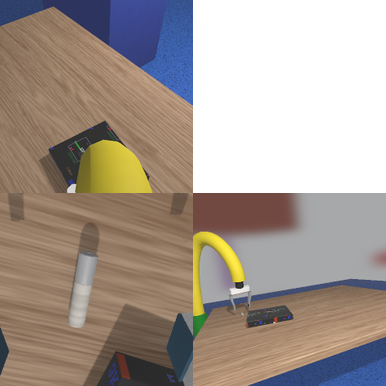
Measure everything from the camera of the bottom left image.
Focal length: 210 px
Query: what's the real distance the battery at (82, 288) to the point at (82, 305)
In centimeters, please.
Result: 1.1cm
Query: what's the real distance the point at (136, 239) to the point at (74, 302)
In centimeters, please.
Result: 5.0cm
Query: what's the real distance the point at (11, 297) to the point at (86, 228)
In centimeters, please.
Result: 6.0cm
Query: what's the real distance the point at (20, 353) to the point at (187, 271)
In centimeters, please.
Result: 12.1cm
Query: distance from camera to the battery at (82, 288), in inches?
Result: 4.6in
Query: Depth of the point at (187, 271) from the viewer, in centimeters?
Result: 12.8cm
